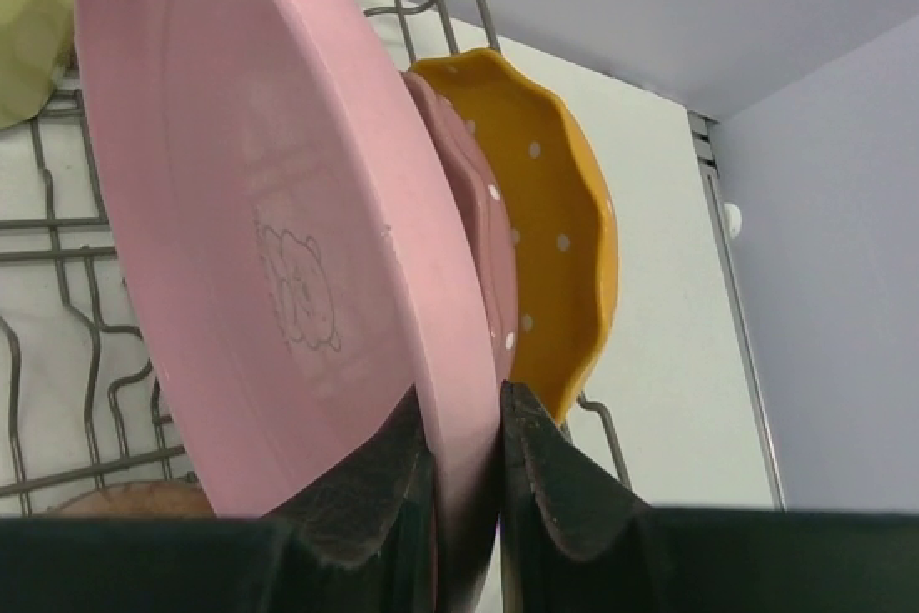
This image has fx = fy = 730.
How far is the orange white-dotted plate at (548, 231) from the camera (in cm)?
32.1
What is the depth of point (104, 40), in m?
0.21
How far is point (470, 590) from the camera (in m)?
0.12
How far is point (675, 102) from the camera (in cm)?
74.0
